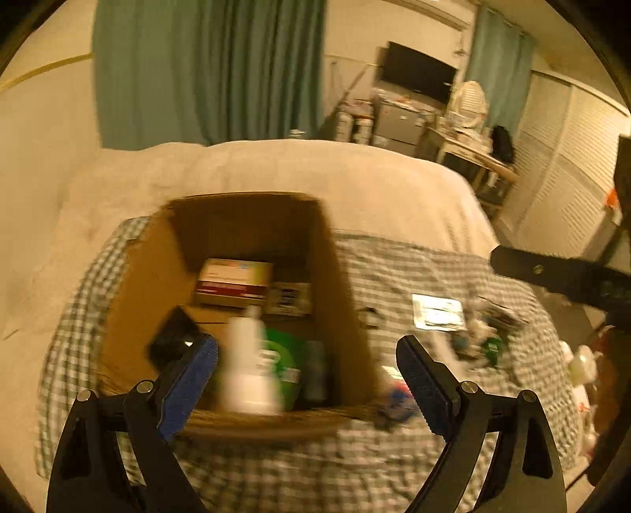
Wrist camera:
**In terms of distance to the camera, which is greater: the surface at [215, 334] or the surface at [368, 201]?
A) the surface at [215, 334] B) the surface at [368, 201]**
B

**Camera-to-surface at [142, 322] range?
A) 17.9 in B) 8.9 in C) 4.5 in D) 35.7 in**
B

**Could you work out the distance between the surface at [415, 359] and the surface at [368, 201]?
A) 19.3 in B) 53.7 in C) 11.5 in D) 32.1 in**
A

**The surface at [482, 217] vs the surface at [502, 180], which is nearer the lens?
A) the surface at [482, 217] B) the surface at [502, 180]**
A

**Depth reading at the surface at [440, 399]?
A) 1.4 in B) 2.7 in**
B

